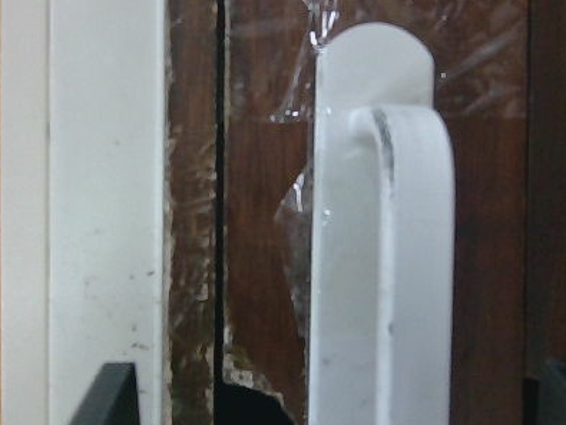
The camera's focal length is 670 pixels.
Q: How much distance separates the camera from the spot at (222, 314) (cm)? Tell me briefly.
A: The depth of the spot at (222, 314) is 16.9 cm.
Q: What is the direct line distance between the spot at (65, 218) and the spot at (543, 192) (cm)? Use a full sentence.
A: The spot at (543, 192) lies at a distance from the spot at (65, 218) of about 12.6 cm.
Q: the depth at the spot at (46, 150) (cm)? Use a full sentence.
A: The estimated depth of the spot at (46, 150) from the camera is 16.8 cm.
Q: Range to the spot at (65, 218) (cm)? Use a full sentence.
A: The photo places the spot at (65, 218) at a depth of 16.9 cm.
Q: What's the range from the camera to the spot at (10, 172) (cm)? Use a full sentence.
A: From where the picture was taken, the spot at (10, 172) is about 16.7 cm away.
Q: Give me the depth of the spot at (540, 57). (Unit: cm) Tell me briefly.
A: The scene depth at the spot at (540, 57) is 17.8 cm.
